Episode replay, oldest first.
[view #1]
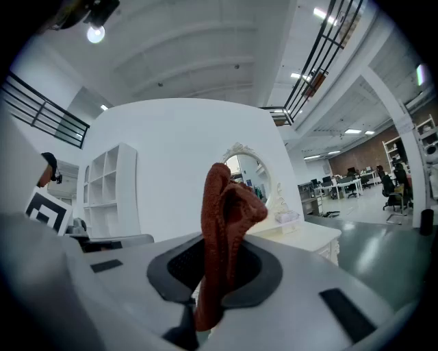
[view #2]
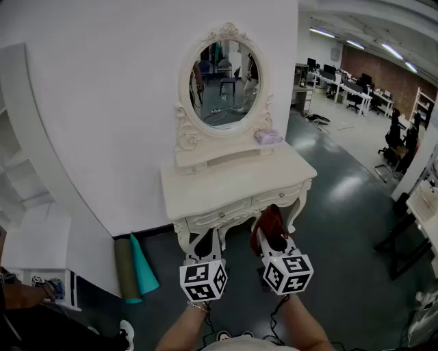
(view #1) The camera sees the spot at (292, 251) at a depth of 0.05 m.
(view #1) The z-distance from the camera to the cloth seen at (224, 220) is 0.09 m.
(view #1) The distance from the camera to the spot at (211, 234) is 0.08 m.
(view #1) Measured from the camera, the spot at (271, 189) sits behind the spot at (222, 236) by 0.44 m.
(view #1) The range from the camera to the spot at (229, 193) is 0.09 m.
